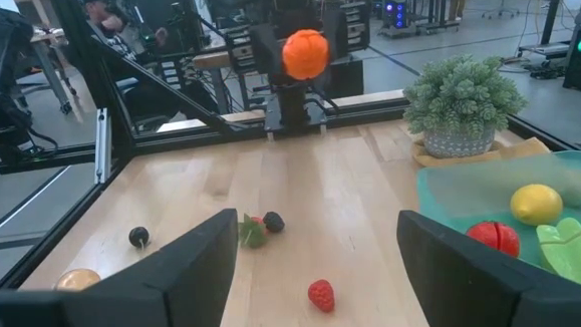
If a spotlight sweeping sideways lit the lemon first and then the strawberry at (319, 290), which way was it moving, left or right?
left

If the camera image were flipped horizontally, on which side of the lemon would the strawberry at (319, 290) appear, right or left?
right

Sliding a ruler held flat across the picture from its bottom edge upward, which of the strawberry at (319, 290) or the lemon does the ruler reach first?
the strawberry

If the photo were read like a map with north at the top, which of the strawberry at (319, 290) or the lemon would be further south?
the strawberry

